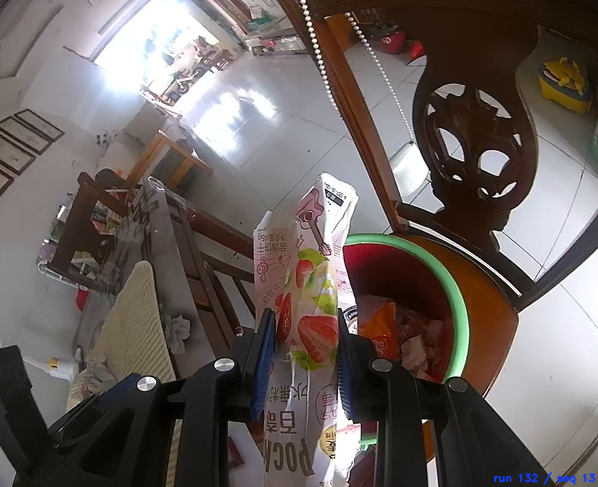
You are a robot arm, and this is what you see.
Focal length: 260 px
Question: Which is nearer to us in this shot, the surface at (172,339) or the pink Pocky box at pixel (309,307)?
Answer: The pink Pocky box at pixel (309,307).

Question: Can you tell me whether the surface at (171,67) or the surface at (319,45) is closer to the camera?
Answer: The surface at (319,45).

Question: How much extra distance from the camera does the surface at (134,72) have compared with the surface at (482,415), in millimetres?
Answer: About 3229 mm.

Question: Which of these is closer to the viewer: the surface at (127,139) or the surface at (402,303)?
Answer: The surface at (402,303).

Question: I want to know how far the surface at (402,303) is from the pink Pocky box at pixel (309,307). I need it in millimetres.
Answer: About 298 mm.

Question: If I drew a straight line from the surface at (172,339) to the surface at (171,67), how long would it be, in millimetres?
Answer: About 5494 mm.

